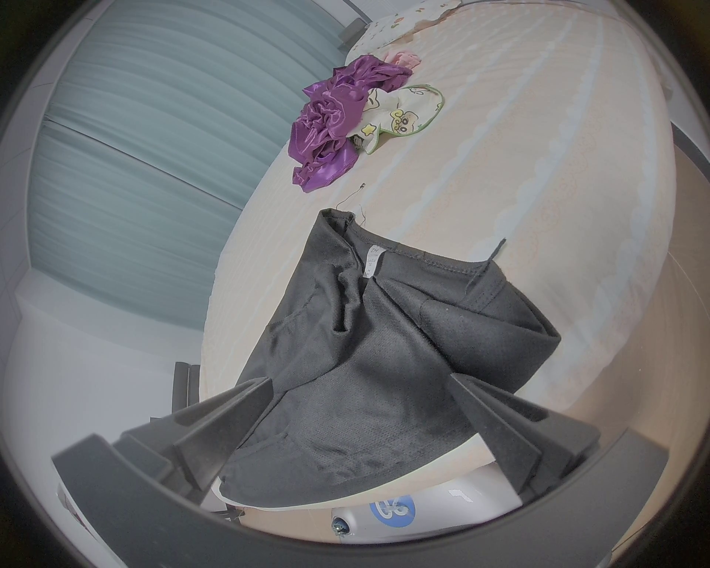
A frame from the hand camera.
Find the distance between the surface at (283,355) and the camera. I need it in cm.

Roughly 19.6 centimetres.

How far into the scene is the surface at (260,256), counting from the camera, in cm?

It's about 42.7 centimetres away.

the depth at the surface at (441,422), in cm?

8.6 centimetres from the camera.

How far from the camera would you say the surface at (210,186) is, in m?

1.176 metres or so.

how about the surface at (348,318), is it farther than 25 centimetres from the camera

No.

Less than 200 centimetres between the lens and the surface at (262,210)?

Yes.

